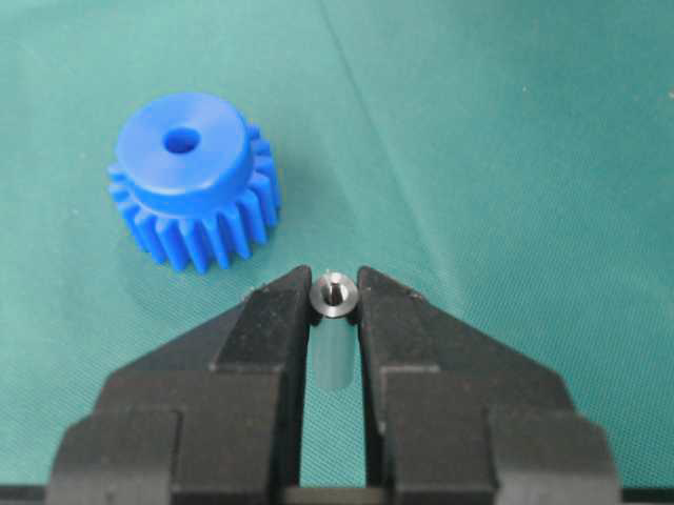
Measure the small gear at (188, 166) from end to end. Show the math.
Physical size ≈ 6.7 cm
Edge pixels: (155, 100), (232, 253)
Size in pixels = √((232 − 155)² + (253 − 100)²) = 171 px
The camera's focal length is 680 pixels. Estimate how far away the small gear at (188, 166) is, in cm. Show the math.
Distance = focal length × physical size / size in pixels = 680 × 6.7 / 171 = 26.6 cm
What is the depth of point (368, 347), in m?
0.123
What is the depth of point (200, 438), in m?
0.080
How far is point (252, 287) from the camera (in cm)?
27.3
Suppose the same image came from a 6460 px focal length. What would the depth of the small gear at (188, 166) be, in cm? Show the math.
Distance = focal length × physical size / size in pixels = 6460 × 6.7 / 171 = 253.1 cm
